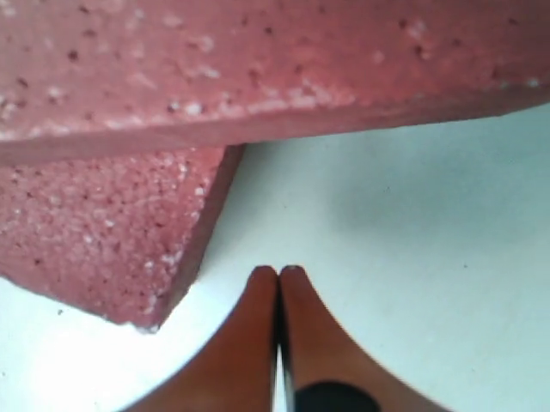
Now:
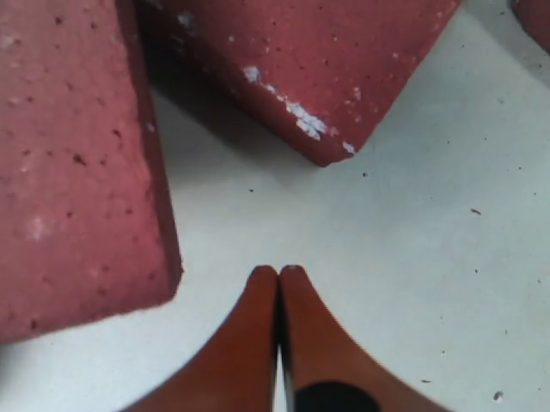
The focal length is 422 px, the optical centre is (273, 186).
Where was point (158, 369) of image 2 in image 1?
[383, 258]
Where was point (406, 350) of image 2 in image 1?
out of view
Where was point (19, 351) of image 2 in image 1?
[247, 218]
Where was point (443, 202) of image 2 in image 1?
out of view
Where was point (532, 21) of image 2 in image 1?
out of view
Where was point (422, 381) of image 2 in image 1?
out of view
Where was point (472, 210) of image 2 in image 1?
out of view
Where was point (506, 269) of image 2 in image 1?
out of view
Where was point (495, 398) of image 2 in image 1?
out of view
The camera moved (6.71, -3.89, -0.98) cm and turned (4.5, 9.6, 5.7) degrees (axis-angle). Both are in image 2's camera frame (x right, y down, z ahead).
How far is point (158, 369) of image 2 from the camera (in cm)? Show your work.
Match in image 1: (383, 258)
Lens distortion: small
Without the rotation = (383, 258) rotated by (-4.5, -9.6, -5.7) degrees = (319, 282)
Parallax in x = 319 − 158 = 161 px
Pixels from centre = 319 − 273 = 46 px
Depth = (focal length × move right − pixels from centre × move ahead) ÷ parallax = (422 × 6.71 − 46 × (-0.98)) ÷ 161 = (2831.62 − (-45.08)) ÷ 161 = 2876.7 ÷ 161 = 17.9 cm
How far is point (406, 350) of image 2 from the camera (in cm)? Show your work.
Match in image 1: out of view, so can't triangulate
Depth ≈ 19.5 cm
